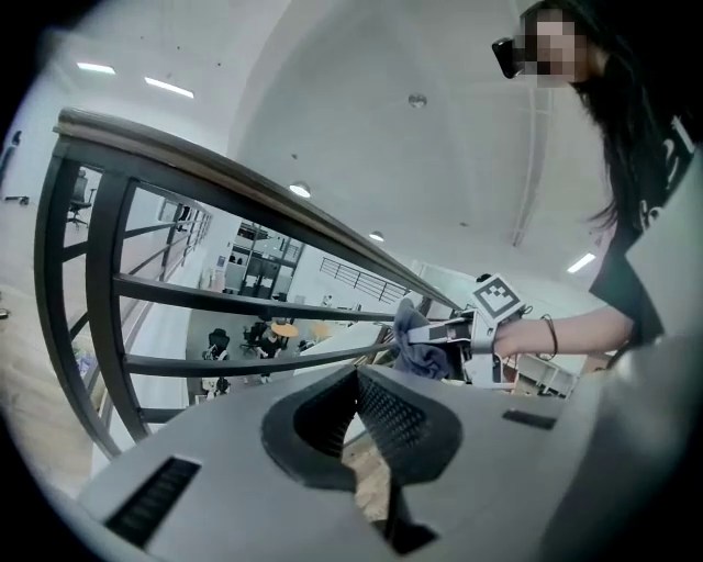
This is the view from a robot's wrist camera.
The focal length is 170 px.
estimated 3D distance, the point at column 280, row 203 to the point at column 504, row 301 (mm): 430
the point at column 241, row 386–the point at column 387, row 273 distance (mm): 3879
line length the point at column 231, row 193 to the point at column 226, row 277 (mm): 9034
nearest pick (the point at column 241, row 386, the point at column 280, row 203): point at column 280, row 203
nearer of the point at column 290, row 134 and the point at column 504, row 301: point at column 504, row 301
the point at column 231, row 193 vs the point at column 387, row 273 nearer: point at column 231, row 193
